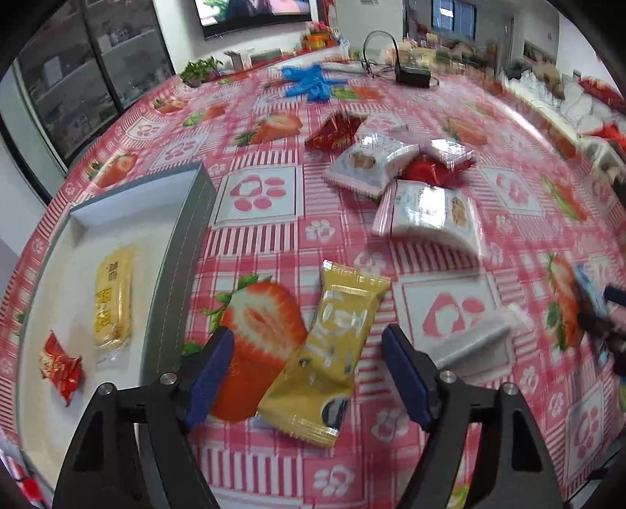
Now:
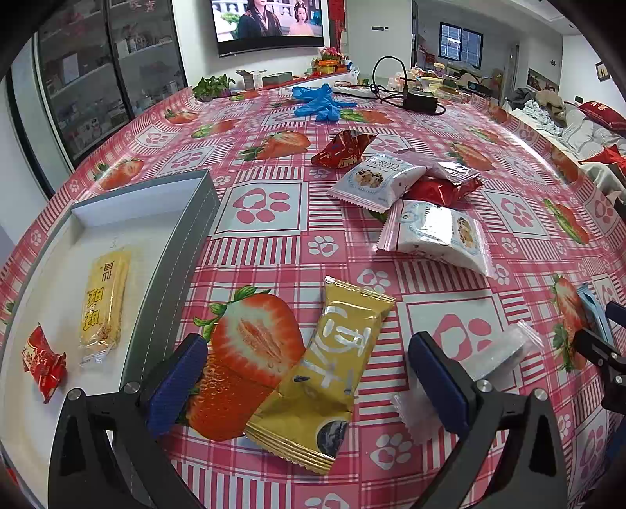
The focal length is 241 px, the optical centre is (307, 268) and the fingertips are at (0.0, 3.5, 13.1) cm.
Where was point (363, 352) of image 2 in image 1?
[361, 333]
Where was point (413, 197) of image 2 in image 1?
[407, 176]
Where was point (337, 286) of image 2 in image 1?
[335, 270]
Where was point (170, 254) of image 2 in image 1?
[175, 250]
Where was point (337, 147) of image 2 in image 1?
[329, 129]
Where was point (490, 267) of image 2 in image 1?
[484, 246]
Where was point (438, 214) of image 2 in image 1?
[431, 196]
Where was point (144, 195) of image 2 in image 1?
[141, 191]
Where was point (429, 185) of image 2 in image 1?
[422, 165]
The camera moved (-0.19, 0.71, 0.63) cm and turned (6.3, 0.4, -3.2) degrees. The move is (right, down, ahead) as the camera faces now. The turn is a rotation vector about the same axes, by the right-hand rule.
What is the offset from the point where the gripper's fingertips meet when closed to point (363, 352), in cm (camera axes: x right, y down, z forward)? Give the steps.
Same point in image 1: (361, 333)
Lens distortion: too large to triangulate
Estimated depth ≈ 10.0 cm
Right of the camera ≈ 2.5 cm
Down from the camera ≈ 3.7 cm
From the fingertips = (right, down, depth) − fingertips = (2.5, 3.7, 10.0) − (0.0, 3.5, 13.1) = (2.5, 0.2, -3.1) cm
Between the fingers? maybe
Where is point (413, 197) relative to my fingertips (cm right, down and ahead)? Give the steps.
Same point in image 1: (407, 176)
Lens distortion: too large to triangulate
Estimated depth ≈ 17.1 cm
Right of the camera ≈ 8.4 cm
Down from the camera ≈ -5.6 cm
From the fingertips = (right, down, depth) − fingertips = (8.4, -5.6, 17.1) − (0.0, 3.5, 13.1) = (8.4, -9.1, 4.0) cm
Between the fingers? no
